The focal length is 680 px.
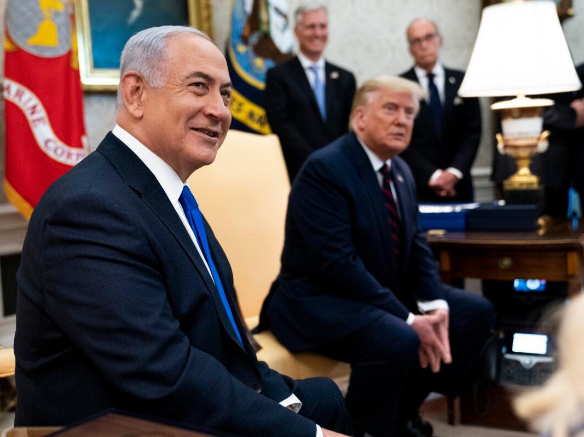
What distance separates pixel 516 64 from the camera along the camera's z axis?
289cm

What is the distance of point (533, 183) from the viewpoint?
3.15 metres

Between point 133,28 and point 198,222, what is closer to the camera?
point 198,222

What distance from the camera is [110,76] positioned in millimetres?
3988

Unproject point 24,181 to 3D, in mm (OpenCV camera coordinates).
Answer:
(-1253, -173, 3174)

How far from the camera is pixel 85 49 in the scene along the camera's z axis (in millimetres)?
3898

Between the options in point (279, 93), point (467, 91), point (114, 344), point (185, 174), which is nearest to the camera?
point (114, 344)

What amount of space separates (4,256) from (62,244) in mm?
2655

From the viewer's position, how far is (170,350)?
1.20 metres

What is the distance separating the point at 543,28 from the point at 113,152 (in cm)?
219

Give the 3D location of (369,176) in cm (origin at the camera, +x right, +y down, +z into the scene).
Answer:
(30, -16, 264)

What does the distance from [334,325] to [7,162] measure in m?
1.77

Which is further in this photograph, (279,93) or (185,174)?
(279,93)

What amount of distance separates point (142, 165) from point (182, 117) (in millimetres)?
146

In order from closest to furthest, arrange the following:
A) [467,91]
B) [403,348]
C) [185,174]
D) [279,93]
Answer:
[185,174] → [403,348] → [467,91] → [279,93]

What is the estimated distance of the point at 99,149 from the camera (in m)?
1.41

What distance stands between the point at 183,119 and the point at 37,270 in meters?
0.45

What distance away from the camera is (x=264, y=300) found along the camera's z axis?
2.73 meters

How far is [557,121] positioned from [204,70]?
9.71ft

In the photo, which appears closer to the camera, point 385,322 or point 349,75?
point 385,322

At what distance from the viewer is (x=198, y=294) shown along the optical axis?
52.1 inches

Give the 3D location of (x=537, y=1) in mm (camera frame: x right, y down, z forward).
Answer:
(1053, -932, 2943)

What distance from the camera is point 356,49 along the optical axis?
521 centimetres
